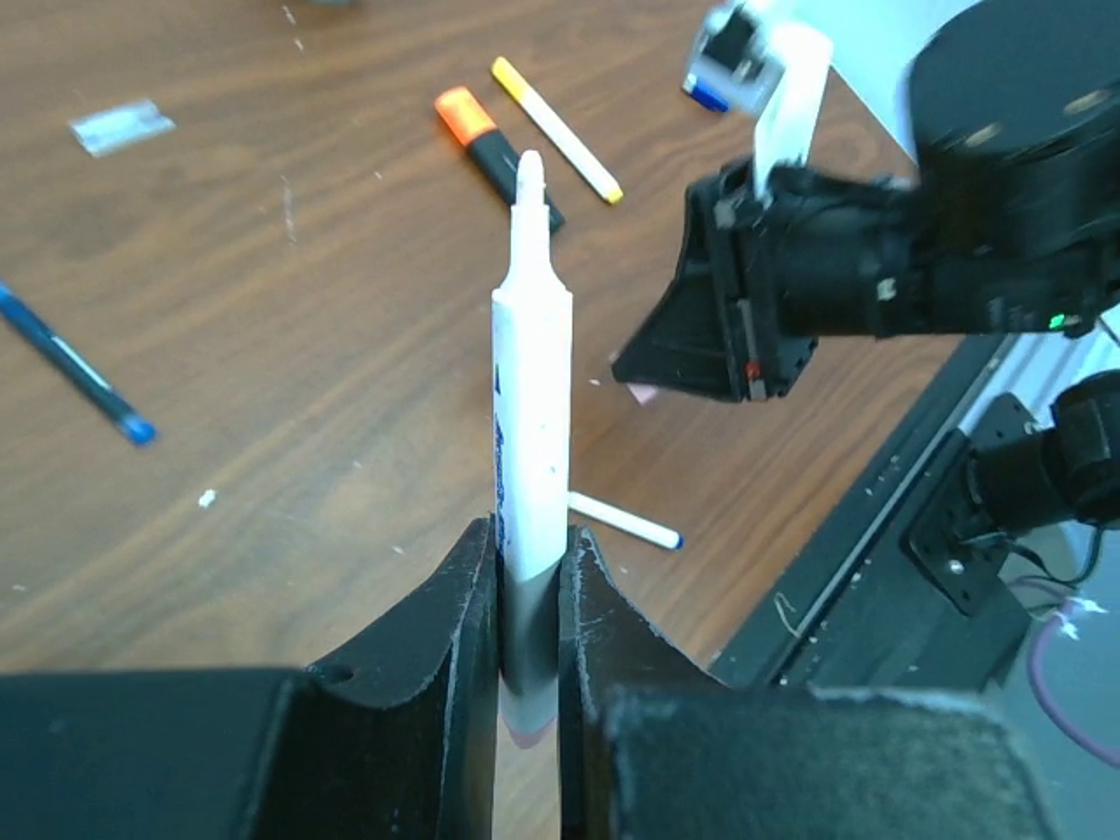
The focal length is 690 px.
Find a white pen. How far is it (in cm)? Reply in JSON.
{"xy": [531, 305], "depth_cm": 9.8}
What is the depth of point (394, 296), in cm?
37.4
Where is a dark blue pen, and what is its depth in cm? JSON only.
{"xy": [28, 324], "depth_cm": 29.2}
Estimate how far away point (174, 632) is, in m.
0.281
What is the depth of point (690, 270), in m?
0.302
